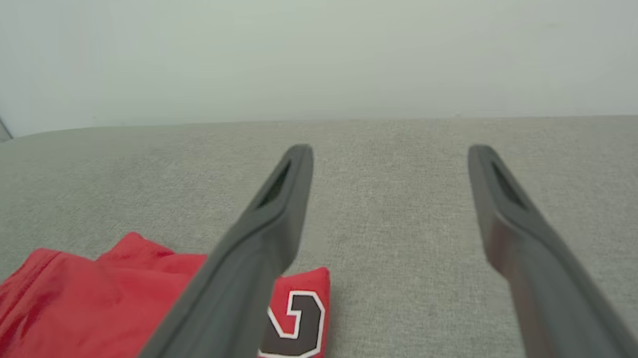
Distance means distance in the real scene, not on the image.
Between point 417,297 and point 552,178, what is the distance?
0.613ft

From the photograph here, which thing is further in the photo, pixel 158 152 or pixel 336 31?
pixel 336 31

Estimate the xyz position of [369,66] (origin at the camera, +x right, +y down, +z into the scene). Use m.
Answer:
(0.086, -0.199, 0.663)

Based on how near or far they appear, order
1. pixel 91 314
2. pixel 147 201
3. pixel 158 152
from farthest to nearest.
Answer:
pixel 158 152 > pixel 147 201 > pixel 91 314

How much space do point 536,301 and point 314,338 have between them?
0.662ft

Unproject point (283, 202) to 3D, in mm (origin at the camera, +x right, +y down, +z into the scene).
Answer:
(-7, 5, 88)

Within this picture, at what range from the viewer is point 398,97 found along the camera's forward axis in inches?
26.89

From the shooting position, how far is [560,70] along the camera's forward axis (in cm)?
56.8

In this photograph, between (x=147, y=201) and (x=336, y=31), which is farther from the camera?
(x=336, y=31)

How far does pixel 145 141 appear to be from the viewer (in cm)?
58.6

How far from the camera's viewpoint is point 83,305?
289 mm

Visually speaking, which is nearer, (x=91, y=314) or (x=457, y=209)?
(x=91, y=314)

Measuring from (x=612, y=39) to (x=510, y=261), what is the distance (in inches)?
25.45

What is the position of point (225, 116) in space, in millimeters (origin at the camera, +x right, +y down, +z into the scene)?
(-188, -130, 822)

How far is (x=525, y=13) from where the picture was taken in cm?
53.4

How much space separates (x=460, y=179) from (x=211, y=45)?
556 mm

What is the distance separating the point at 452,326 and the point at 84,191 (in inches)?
16.81

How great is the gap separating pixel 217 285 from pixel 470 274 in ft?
0.808

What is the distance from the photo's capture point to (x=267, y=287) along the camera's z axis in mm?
80

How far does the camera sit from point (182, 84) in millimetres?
806

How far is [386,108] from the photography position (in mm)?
704

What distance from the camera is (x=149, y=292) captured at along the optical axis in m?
0.294

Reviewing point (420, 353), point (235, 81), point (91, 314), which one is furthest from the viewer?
point (235, 81)
